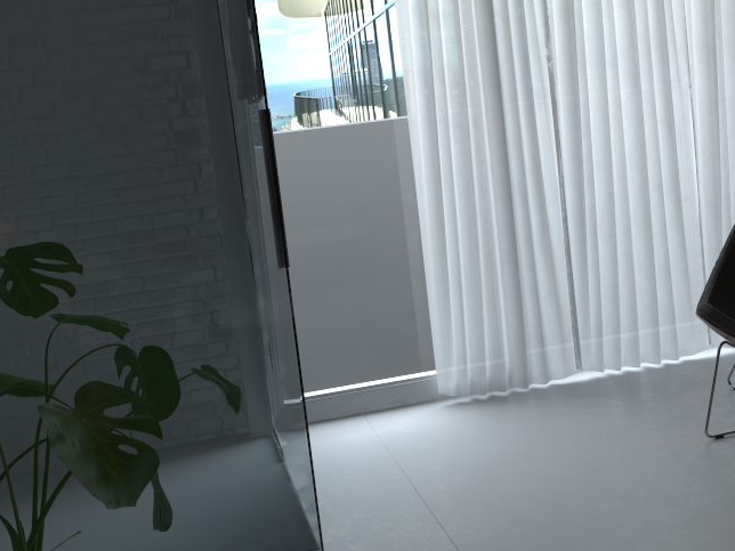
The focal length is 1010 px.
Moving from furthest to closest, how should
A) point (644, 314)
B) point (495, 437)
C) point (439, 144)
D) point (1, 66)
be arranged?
point (644, 314)
point (439, 144)
point (495, 437)
point (1, 66)

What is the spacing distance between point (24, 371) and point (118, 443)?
103cm

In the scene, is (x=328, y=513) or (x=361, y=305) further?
(x=361, y=305)

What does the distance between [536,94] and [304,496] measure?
1.98 meters

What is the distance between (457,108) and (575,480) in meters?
1.54

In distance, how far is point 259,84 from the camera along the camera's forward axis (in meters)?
2.68

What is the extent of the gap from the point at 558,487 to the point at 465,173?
1.36 meters

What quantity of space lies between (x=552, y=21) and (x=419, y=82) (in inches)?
23.6

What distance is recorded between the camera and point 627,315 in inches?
167

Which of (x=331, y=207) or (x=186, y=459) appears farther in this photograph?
(x=331, y=207)

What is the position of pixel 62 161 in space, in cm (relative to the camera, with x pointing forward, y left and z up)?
(261, 79, 30)

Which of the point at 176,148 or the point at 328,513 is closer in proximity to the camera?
the point at 176,148

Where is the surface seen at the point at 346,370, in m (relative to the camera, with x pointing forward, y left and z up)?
(4.16, 0.09, -0.39)

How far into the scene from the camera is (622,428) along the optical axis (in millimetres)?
3617

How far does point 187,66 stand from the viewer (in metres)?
2.63

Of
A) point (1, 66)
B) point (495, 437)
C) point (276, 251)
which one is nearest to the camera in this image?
point (1, 66)

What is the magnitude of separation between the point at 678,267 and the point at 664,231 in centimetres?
18

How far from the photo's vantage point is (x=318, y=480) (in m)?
3.48

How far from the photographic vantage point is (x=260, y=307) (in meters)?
2.77

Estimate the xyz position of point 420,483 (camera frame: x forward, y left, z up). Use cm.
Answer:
(335, -18, -68)

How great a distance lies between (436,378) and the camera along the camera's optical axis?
418 centimetres

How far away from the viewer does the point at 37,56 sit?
8.39 ft

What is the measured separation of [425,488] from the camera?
3299mm
